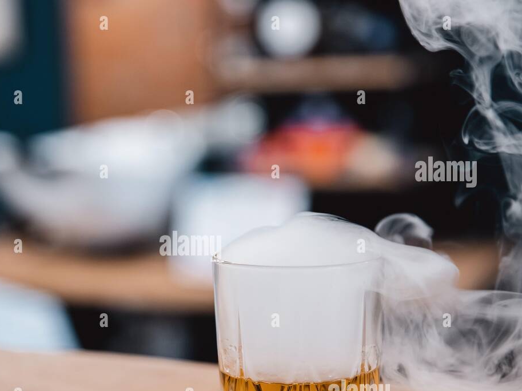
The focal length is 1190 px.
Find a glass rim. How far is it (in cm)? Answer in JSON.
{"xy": [291, 267], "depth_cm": 57.0}
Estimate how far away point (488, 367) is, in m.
0.614
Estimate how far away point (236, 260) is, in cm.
58.8
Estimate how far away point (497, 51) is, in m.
0.628
